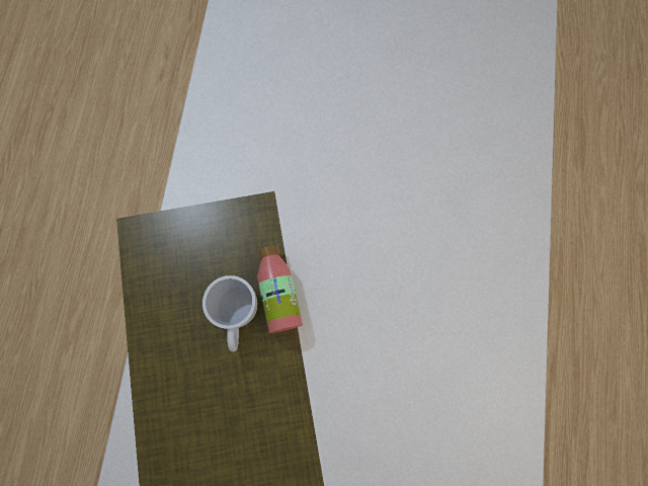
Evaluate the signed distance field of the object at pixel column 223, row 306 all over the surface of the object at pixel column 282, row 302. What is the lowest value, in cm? 0.7
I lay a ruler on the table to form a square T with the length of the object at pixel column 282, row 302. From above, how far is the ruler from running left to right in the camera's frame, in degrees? 13
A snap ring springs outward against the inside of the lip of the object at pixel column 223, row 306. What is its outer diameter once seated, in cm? 6.6
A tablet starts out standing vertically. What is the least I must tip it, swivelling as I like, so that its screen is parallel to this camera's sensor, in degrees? 77
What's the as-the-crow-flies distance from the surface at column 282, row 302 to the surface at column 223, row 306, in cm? 10.7
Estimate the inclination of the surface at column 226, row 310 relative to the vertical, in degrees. 89
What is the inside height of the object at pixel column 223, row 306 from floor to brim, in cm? 5.8
